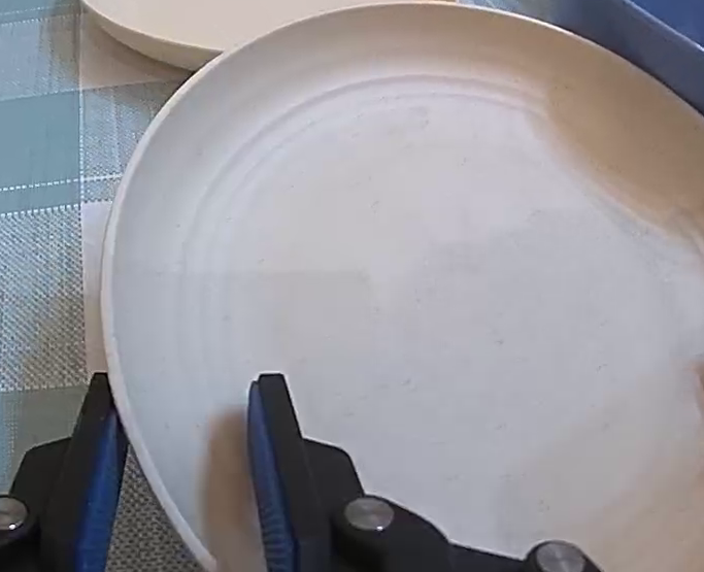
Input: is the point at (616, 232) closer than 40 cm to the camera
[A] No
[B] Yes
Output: B
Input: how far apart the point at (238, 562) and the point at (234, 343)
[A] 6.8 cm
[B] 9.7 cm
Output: A
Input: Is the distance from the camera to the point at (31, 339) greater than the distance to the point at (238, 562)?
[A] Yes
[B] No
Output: A
